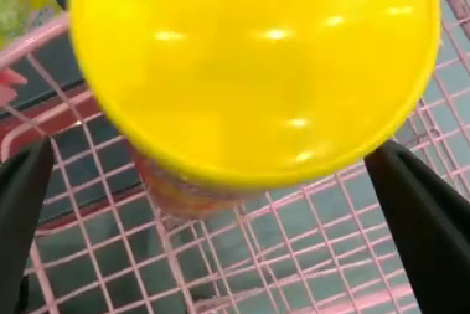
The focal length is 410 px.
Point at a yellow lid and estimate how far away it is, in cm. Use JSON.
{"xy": [256, 44], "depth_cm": 6.3}
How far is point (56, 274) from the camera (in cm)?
89.4
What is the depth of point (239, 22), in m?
0.063
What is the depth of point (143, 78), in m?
0.064
